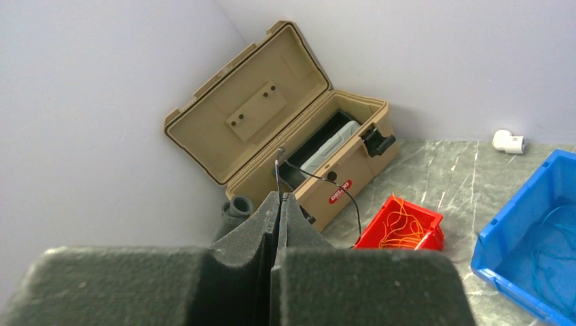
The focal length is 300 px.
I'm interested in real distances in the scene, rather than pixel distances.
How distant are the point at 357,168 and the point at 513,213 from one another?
13.30 inches

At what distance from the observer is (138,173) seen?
0.728 m

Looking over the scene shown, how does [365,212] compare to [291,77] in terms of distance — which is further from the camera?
[291,77]

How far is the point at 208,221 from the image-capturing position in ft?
2.863

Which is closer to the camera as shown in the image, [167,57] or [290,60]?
[167,57]

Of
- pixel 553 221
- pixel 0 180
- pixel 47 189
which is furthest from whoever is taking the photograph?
pixel 47 189

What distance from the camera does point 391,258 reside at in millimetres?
32

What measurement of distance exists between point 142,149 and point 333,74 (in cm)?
54.8

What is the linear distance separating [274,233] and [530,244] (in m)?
0.611

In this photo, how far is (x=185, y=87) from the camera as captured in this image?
786 millimetres

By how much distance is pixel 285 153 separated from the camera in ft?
2.826

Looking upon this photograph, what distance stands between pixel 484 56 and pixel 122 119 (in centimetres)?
79.3

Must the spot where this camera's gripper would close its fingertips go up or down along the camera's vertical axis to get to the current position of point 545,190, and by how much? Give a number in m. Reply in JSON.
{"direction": "down", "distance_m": 0.031}

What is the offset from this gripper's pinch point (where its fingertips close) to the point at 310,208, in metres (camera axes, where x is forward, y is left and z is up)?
(0.553, -0.046, -0.092)

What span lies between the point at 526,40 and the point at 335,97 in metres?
0.462

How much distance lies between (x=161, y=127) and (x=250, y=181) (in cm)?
27.4

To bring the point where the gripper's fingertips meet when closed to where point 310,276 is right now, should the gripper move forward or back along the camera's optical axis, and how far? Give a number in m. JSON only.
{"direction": "back", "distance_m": 0.118}

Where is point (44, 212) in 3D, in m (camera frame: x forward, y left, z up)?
(0.612, 0.522, -0.108)

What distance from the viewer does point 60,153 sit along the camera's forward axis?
24.44 inches

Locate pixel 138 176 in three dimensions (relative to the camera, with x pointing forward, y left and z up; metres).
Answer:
(0.730, 0.384, -0.038)

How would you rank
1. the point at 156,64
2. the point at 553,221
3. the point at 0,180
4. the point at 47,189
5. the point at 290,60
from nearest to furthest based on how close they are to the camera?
the point at 553,221 < the point at 0,180 < the point at 47,189 < the point at 156,64 < the point at 290,60

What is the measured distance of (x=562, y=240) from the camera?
1.620 feet

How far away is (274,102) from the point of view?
84.5 centimetres

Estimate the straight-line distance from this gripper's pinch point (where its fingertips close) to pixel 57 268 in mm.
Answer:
119

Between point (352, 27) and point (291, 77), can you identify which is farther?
point (291, 77)

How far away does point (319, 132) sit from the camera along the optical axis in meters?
0.878

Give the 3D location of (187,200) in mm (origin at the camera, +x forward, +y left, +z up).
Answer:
(822, 295, -107)
